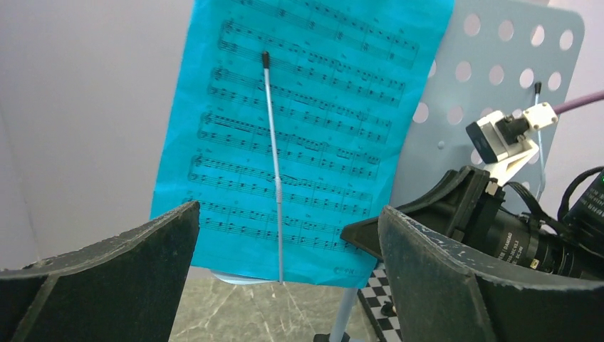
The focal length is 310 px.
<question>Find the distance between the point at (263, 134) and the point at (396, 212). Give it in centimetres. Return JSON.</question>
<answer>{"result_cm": 16.0}</answer>
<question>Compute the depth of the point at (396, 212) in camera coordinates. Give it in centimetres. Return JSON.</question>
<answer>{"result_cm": 12.7}</answer>
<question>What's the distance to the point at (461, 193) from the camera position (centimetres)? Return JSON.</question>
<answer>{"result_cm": 23.6}</answer>
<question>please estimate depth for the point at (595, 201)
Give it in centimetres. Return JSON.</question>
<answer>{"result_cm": 21.2}</answer>
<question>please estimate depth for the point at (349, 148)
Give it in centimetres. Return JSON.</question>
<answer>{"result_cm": 28.3}</answer>
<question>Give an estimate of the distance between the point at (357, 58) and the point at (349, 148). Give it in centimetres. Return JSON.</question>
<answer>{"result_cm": 7.9}</answer>
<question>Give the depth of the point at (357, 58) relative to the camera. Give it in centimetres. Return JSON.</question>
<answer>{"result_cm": 26.4}</answer>
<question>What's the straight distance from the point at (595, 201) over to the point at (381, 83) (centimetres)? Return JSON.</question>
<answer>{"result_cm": 17.8}</answer>
